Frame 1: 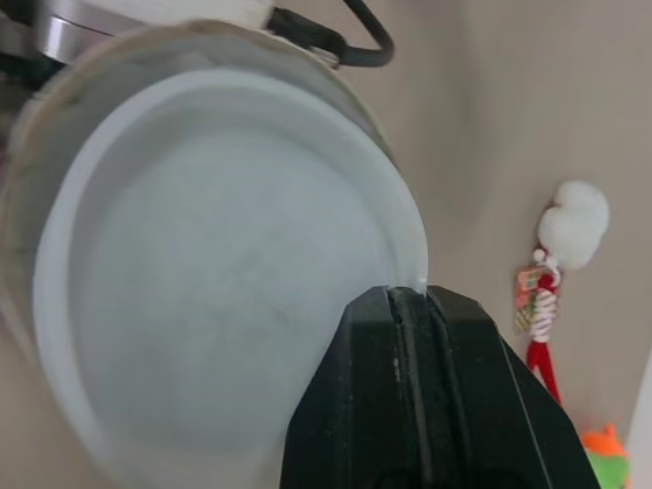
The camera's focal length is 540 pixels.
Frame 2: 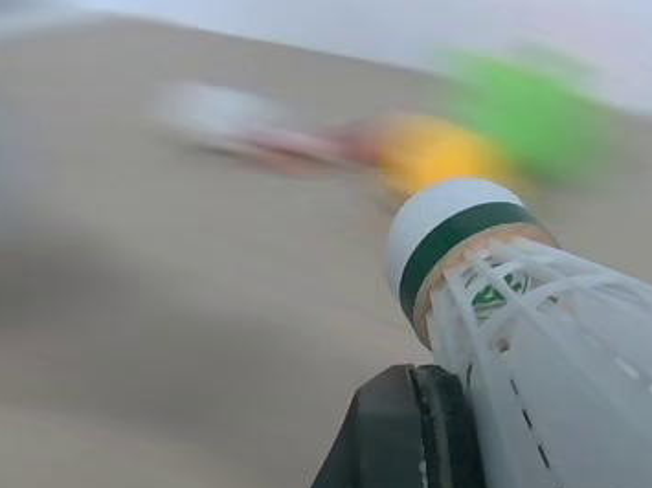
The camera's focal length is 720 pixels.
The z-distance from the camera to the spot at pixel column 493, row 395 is 7.3 cm.
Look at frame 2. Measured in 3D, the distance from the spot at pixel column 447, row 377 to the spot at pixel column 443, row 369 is 0.3 cm.
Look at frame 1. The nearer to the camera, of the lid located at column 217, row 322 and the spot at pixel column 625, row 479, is the lid located at column 217, row 322.
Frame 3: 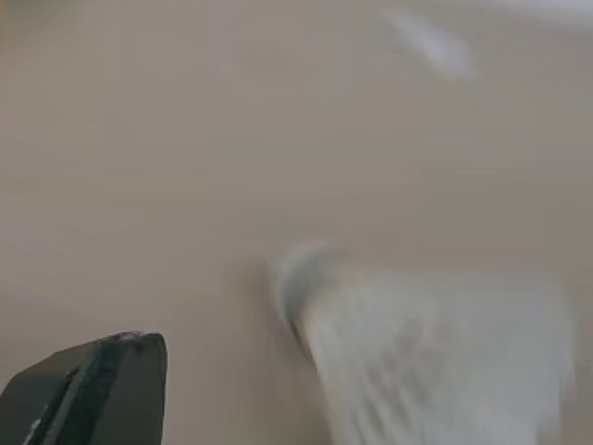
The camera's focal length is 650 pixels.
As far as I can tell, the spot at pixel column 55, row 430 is 6.5 cm from the camera.
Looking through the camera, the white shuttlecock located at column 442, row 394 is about 16.8 cm away.
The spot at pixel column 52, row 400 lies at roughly 7.0 cm from the camera.
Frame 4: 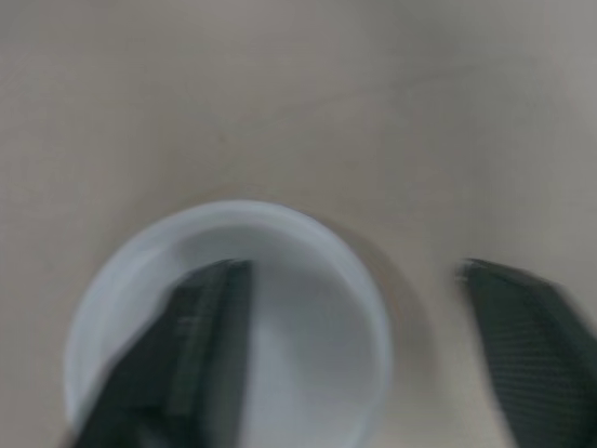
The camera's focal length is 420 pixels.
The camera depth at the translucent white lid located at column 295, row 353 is 9.3 cm.
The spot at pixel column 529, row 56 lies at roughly 10.5 cm from the camera.
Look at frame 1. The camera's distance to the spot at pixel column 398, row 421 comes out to 6.0 cm.
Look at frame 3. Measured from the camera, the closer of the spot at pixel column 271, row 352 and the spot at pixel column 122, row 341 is the spot at pixel column 122, row 341.
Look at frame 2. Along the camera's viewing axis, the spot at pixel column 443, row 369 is 8.2 cm out.
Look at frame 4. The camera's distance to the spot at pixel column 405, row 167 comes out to 10.0 cm.
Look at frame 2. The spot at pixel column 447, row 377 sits 7.9 cm from the camera.
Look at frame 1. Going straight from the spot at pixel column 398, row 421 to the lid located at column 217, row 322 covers 4.8 cm.
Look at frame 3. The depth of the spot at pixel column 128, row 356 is 8.2 cm.
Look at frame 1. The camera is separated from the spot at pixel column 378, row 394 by 6.3 cm.
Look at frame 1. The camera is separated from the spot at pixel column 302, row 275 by 10.4 cm.
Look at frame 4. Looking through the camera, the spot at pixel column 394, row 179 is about 10.0 cm away.
